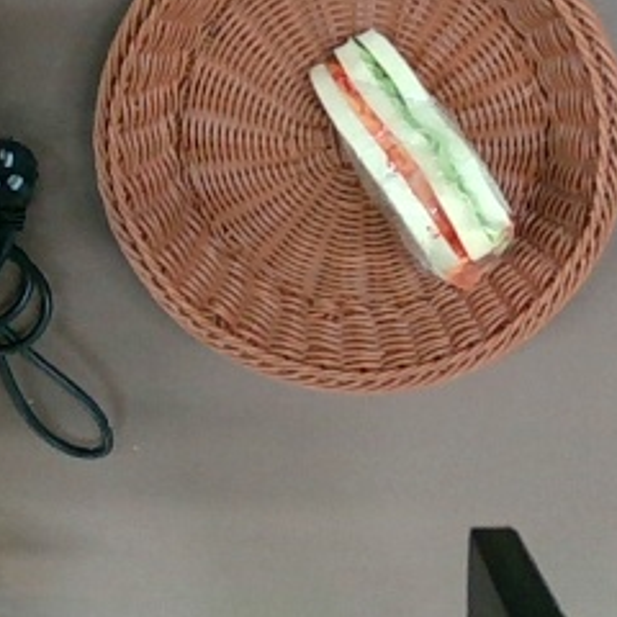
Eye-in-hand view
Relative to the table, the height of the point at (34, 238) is 0.0 centimeters.
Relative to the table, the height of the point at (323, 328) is 3.1 centimeters.
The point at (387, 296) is 2.0 centimeters above the table.
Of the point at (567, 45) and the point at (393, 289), the point at (567, 45) is higher.
